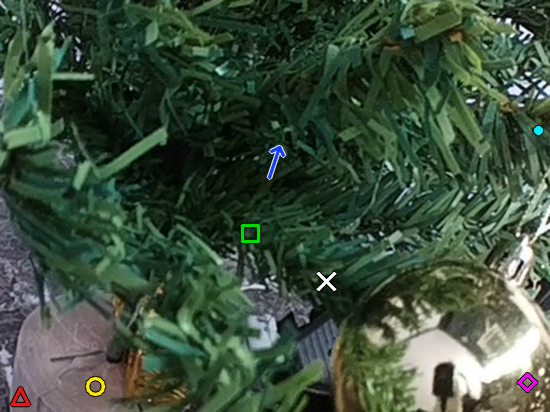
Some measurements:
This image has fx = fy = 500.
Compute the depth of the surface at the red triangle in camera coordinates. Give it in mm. about 202 mm
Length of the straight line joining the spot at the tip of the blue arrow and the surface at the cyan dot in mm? about 74 mm
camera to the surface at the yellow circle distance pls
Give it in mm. about 210 mm
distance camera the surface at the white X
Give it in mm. about 131 mm
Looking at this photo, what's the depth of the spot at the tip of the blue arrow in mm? about 149 mm
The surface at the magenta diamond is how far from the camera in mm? about 80 mm
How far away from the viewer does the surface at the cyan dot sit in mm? about 114 mm
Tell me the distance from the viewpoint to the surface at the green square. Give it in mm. about 147 mm
